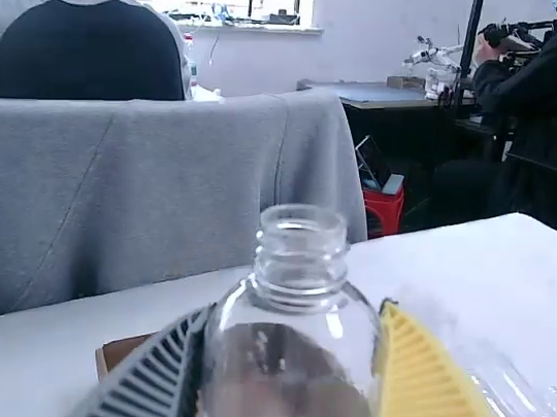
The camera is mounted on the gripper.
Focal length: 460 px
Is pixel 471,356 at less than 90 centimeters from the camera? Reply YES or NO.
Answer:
YES.
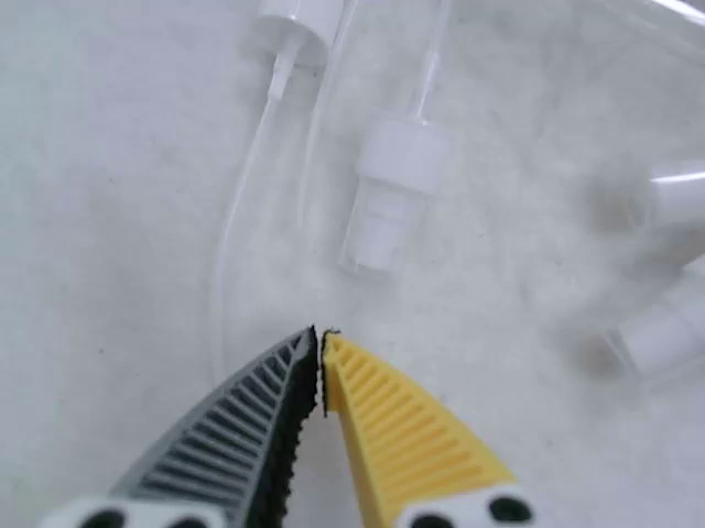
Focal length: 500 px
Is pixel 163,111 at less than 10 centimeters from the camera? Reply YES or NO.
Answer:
NO.
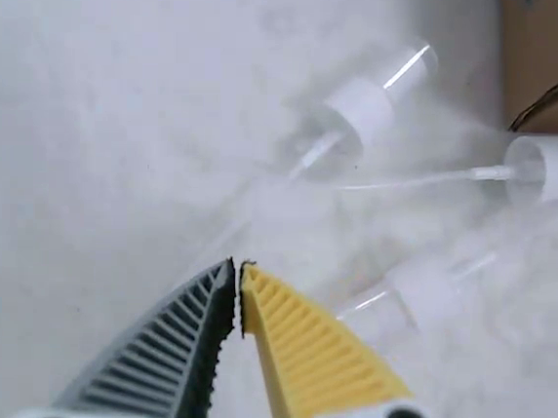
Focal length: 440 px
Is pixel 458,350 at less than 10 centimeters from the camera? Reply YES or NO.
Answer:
NO.
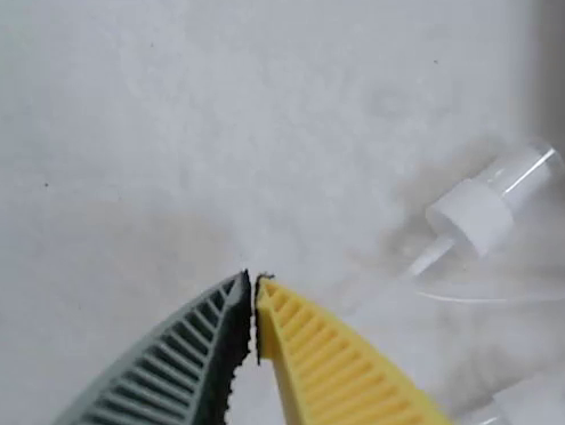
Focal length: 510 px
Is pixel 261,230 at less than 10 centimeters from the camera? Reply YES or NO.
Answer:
NO.
